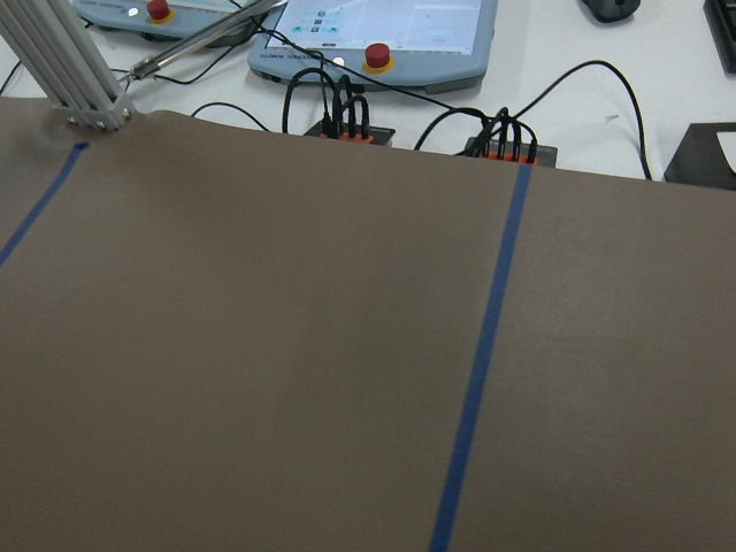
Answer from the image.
<question>The point at x=207, y=445 is how far from the camera?</question>
<answer>34.0 centimetres</answer>
<question>What depth does the camera see the point at x=627, y=372 at?</question>
<answer>33.5 centimetres</answer>
<question>The point at x=81, y=473 vs the point at x=44, y=320: is the first one nearer the camera?</question>
<answer>Yes</answer>
